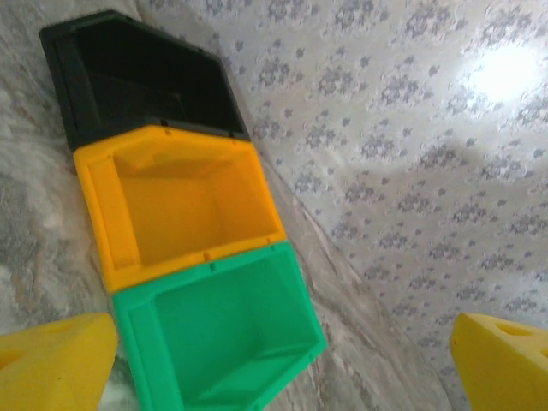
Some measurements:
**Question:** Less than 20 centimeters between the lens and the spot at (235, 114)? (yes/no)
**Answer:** no

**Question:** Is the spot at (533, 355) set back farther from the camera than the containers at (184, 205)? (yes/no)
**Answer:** no

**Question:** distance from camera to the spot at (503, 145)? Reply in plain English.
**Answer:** Looks like 45.6 centimeters.

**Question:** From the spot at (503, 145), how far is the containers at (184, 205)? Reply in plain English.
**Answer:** approx 43.0 centimeters

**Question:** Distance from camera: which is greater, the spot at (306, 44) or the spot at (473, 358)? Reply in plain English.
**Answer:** The spot at (306, 44) is further.

